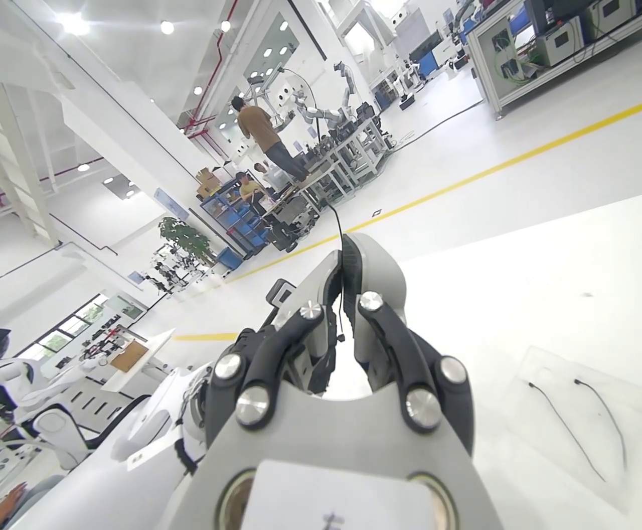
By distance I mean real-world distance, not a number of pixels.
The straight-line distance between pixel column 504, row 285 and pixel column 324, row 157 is 3.85 m.
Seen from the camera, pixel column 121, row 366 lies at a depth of 1.95 m.
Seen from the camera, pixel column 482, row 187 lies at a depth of 1.83 m.
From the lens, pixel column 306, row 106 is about 3.39 m away.
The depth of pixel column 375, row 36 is 5.01 m.
